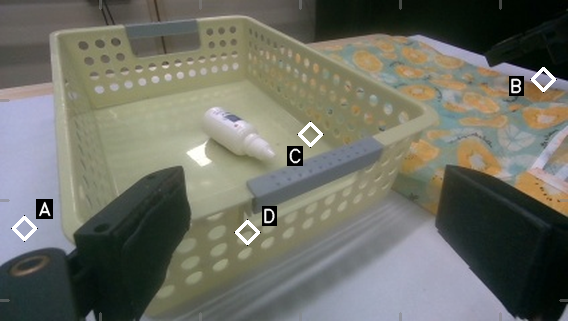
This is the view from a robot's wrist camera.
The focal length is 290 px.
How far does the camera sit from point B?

479 mm.

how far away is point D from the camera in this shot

155 mm.

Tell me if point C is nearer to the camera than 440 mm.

Yes.

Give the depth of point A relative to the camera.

207 mm.

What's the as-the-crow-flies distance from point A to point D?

175 mm.

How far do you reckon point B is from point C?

452 mm.

